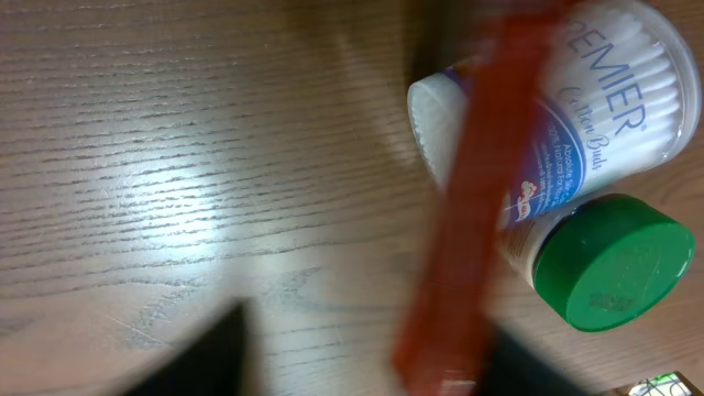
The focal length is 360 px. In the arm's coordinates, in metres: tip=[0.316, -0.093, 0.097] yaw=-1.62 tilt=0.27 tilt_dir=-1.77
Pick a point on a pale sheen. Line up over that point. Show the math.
Pale sheen: at (209, 188)
Going straight down, the gripper lands at: (295, 171)
Offset right in the picture ~ -0.045 m
Offset up in the picture ~ -0.005 m
Picture right, in the arm's axes = (cos(yaw), sin(yaw)) = (cos(-1.62), sin(-1.62)) = (-0.049, -0.999)
Picture up, in the arm's axes = (-sin(yaw), cos(yaw)) = (0.999, -0.049)
Move = offset right * picture right + offset up * picture up = -0.045 * (-0.049, -0.999) + (-0.005) * (0.999, -0.049) = (-0.003, 0.045) m
Goal = tip + move = (0.316, -0.093) + (-0.003, 0.045) = (0.313, -0.048) m
Distance to move = sqrt((-0.003)**2 + 0.045**2) = 0.045 m
Already lined up (within 0.02 m)? 0.045 >= 0.02, so no
